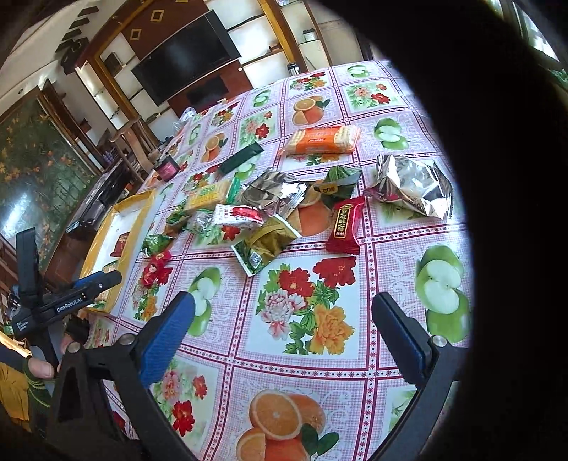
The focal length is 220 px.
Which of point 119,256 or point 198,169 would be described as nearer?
point 119,256

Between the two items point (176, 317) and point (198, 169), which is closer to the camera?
point (176, 317)

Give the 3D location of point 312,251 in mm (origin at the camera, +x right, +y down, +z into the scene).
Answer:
(31, 17, 217)

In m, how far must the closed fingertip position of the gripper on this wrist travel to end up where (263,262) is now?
0.098

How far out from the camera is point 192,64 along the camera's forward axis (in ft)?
5.576

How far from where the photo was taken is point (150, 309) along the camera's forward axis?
25.8cm

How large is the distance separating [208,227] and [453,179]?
332 mm

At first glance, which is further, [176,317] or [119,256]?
[119,256]

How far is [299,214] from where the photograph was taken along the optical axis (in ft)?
0.829

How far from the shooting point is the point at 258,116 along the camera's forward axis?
0.438 meters

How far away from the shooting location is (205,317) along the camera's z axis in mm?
217

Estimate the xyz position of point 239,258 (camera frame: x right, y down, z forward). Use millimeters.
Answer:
(-45, 26, 231)

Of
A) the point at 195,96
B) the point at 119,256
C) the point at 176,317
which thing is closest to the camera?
the point at 176,317

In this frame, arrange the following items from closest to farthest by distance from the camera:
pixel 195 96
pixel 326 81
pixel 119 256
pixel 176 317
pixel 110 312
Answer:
1. pixel 176 317
2. pixel 110 312
3. pixel 119 256
4. pixel 326 81
5. pixel 195 96

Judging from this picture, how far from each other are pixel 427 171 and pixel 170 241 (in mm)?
377

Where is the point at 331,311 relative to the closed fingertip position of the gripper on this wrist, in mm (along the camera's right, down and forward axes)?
(41, 29, 44)

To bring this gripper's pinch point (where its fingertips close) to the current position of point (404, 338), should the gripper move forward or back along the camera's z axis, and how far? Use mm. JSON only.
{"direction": "back", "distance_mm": 59}

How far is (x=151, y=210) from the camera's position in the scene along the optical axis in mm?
408

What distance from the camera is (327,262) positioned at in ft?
0.665

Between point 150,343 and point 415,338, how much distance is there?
0.329 feet

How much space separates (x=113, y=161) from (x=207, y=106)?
1.785 meters

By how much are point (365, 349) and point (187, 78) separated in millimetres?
2760

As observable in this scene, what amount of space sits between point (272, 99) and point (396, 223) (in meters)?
0.424

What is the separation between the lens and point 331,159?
0.295 m

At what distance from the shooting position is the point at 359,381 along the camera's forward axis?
0.128 meters

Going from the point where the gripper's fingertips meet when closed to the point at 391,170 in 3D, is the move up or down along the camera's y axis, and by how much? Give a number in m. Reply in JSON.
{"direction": "up", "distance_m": 0.104}

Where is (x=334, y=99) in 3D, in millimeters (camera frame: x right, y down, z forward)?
(103, -261, 357)
